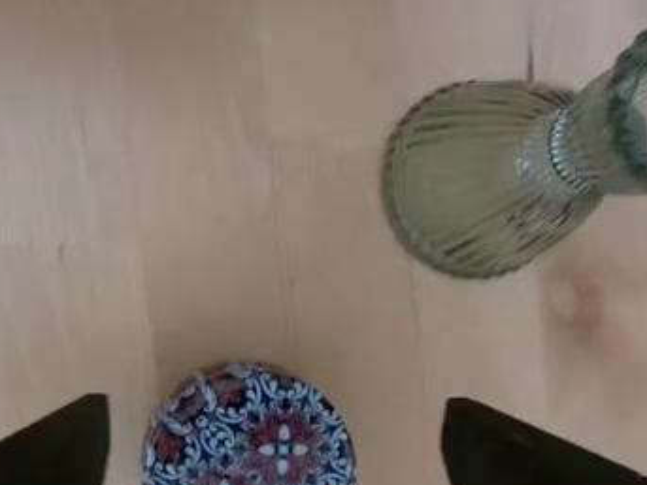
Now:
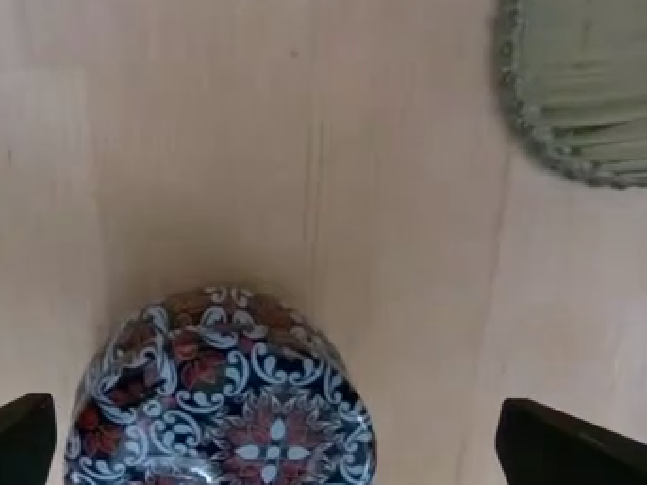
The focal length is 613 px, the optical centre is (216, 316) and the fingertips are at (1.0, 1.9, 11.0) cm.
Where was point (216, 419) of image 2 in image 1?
[243, 426]
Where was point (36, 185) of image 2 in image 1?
[109, 309]
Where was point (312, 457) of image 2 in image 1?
[310, 453]
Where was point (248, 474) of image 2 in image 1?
[268, 468]
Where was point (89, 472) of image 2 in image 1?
[161, 475]
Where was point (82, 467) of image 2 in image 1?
[156, 471]
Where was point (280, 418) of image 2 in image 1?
[284, 423]
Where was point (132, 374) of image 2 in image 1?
[187, 400]
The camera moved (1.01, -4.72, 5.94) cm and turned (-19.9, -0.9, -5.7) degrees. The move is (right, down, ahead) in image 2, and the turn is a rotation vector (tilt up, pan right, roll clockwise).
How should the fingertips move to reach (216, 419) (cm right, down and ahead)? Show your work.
In image 1: (243, 426)
Lens distortion: small
Corrected for the turn = (243, 426) rotated by (19.9, 0.9, 5.7) degrees = (252, 214)
Shift in y = 214 - 419 = -205 px
Pixels from centre = 214 - 316 = -102 px
Depth = (focal length * move down - pixels from centre * move ahead) / shift = (613 * (-4.72) - (-102) * 5.94) / (-205) = (-2893.36 - (-605.88)) / (-205) = -2287.48 / (-205) = 11.2 cm
Right of the camera = (x - centre x) * depth / focal length = (216 - 216) * 11.2 / 613 = 0.0 cm
Down from the camera = (y - centre y) * depth / focal length = (419 - 316) * 11.2 / 613 = 1.9 cm
Offset = (right, down, depth) - fingertips = (0.0, 1.9, 11.2) - (1.0, 1.9, 11.0) = (-1.0, 0.0, 0.2) cm
Between the fingers? yes
